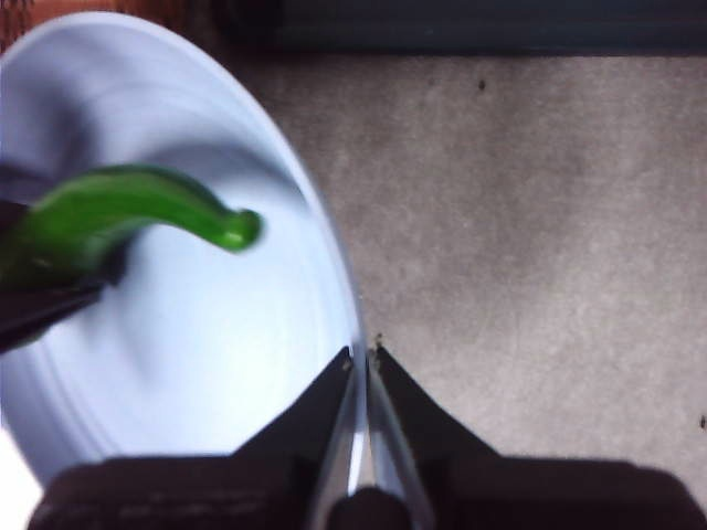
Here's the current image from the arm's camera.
Tell me whether point (x=491, y=436) is closer to the camera than point (x=622, y=192).

No.

Estimate how far from the lens point (x=400, y=262) is. I need it in centimetres.

Roughly 25.1 cm.

please estimate depth for point (x=623, y=410)
I need it in centimetres.

It's 21.4 cm away.

How far from the camera would you say point (x=55, y=391) is (centimetres)?

The depth is 20.4 cm.

How far from the camera would you say point (x=493, y=136) is (centimetres)?

That's 22.4 cm.

